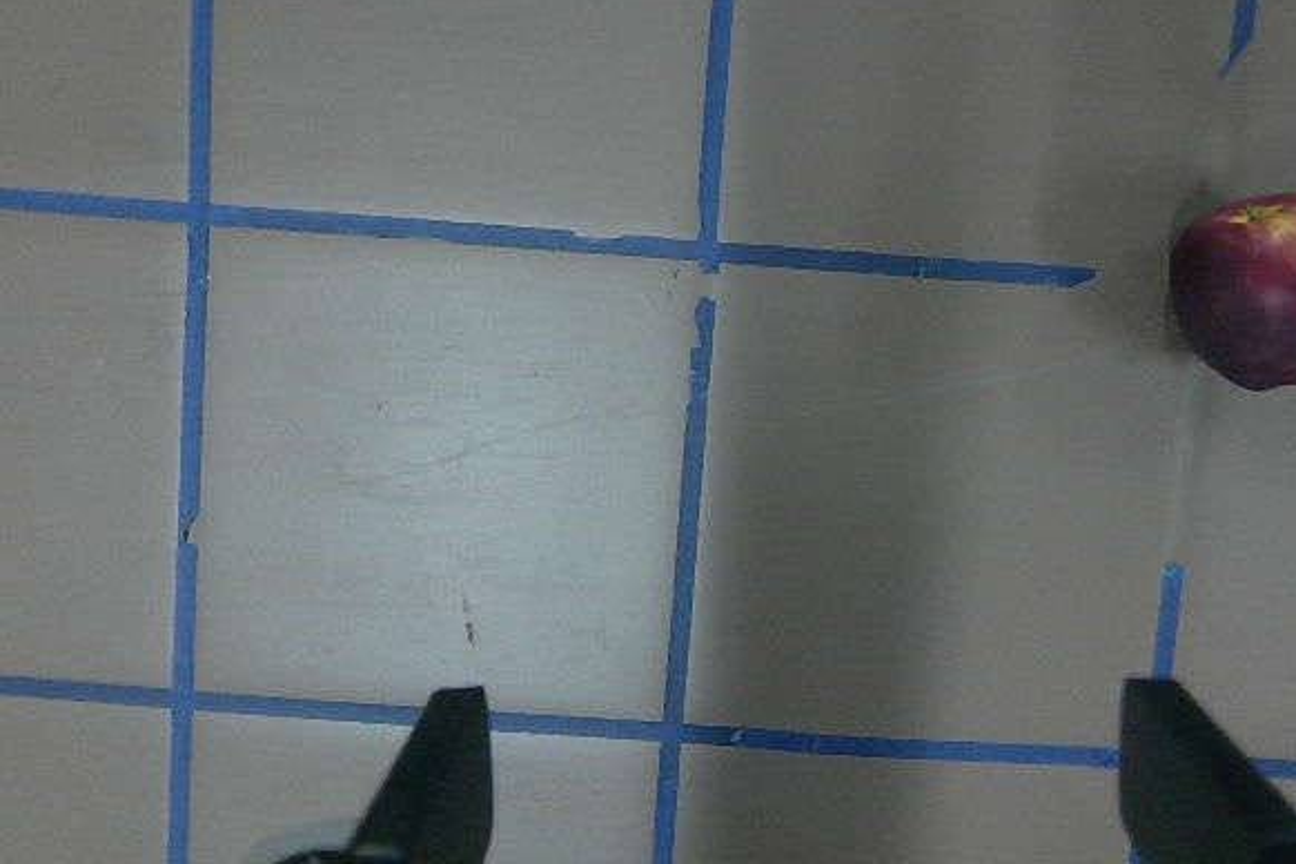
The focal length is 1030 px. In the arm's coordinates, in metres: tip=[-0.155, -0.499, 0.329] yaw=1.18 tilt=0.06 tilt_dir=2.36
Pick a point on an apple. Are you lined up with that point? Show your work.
Apple: pixel (1263, 272)
Going straight down, the gripper lands at: (733, 415)
Gap right in the picture ≈ 0.220 m
Gap up in the picture ≈ 0.064 m
Picture right, in the arm's axes = (cos(yaw), sin(yaw)) = (cos(1.18), sin(1.18)) = (0.381, 0.925)
Picture up, in the arm's axes = (-sin(yaw), cos(yaw)) = (-0.925, 0.381)
Move = gap right × picture right + gap up × picture up = 0.220 × (0.381, 0.925) + 0.064 × (-0.925, 0.381) = (0.025, 0.228) m
New position = tip + move = (-0.155, -0.499) + (0.025, 0.228) = (-0.130, -0.271) m
Length of the move = √(0.025² + 0.228²) = 0.229 m
Lined up (within 0.02 m)? 0.229 ≥ 0.02, so no
